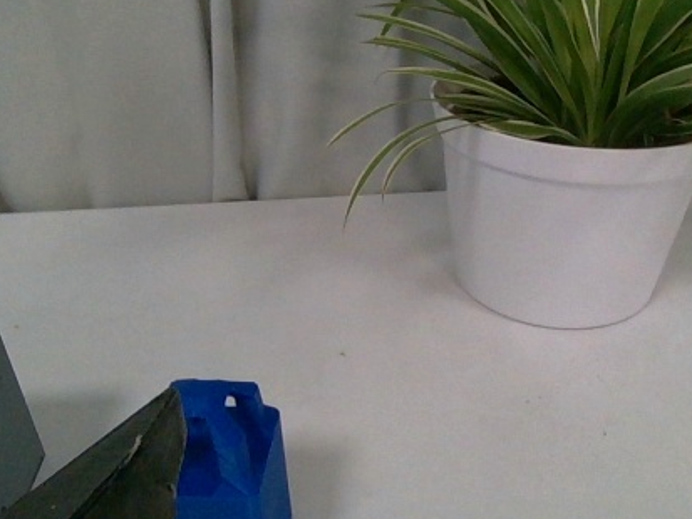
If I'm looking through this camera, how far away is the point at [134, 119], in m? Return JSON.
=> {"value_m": 0.538}
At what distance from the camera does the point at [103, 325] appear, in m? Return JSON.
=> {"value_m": 0.440}
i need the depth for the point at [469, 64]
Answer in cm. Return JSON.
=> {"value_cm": 43.1}
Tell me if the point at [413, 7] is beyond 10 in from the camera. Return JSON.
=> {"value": true}
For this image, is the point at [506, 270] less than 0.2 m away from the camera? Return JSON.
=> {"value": false}
